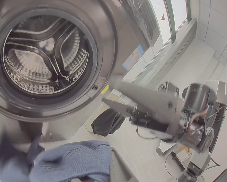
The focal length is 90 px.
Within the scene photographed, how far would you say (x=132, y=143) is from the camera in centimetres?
112.6

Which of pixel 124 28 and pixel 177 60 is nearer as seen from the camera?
pixel 124 28

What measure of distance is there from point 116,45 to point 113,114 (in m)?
0.50

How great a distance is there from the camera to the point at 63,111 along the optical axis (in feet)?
1.12

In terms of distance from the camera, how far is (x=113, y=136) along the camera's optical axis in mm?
972

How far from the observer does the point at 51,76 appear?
1.610ft

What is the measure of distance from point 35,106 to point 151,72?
6.466 feet

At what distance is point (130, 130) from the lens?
4.591 ft

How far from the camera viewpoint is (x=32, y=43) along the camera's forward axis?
311mm

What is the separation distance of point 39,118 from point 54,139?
24.3cm

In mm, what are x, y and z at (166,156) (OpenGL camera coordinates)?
(1161, -1327, -1463)

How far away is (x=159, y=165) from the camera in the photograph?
1.07 metres

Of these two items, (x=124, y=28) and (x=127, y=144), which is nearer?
(x=124, y=28)

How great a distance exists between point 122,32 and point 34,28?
397 mm

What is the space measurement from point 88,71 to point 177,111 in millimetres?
294

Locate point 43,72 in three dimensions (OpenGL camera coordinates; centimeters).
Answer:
(-40.9, 12.0, -44.0)

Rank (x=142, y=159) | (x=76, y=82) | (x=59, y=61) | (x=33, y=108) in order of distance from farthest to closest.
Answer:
(x=142, y=159), (x=59, y=61), (x=76, y=82), (x=33, y=108)

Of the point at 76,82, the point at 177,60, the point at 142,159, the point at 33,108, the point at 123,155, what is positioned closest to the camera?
the point at 33,108

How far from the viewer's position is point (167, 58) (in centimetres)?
172.3

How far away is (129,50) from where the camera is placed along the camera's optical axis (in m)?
0.33

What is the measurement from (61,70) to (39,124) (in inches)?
13.72

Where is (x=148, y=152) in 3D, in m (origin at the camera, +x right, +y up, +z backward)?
(0.585, -0.956, -1.205)

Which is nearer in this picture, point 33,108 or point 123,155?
point 33,108
